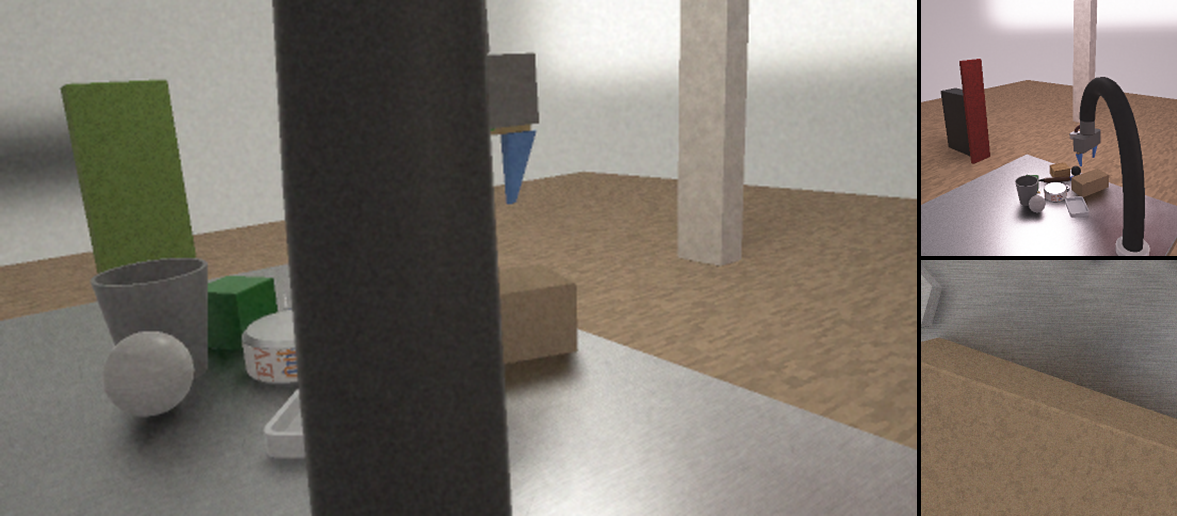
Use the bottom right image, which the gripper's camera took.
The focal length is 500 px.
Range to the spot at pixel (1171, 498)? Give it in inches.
About 5.5 inches from the camera.
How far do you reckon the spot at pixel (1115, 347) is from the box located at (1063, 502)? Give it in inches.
roughly 2.8 inches
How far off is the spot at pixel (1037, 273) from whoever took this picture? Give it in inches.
Its depth is about 7.3 inches.
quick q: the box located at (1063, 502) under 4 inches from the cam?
nope
